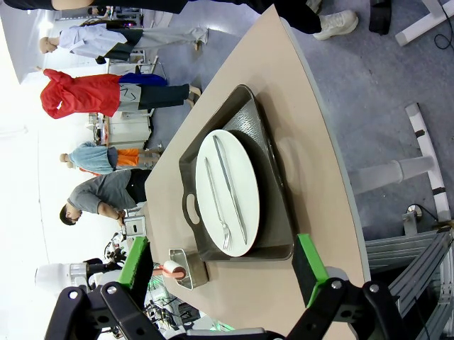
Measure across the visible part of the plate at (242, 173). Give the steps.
Actual size ~ 25.3 cm
Edges: (217, 130), (237, 255)
Apparent size = sqrt((237 - 217)**2 + (255 - 130)**2) = 127 px
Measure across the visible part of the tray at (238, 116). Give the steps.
Actual size ~ 29.5 cm
Edges: (210, 119), (252, 261)
Apparent size = sqrt((252 - 210)**2 + (261 - 119)**2) = 148 px
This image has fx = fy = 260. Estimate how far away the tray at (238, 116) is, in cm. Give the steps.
Distance from the camera = focal length * actual size / apparent size = 260 * 29.5 / 148 = 51.8 cm
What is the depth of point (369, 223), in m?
1.114
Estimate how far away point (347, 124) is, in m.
1.166
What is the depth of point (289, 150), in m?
0.371
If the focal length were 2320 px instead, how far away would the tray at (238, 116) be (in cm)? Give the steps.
Distance from the camera = focal length * actual size / apparent size = 2320 * 29.5 / 148 = 462.4 cm
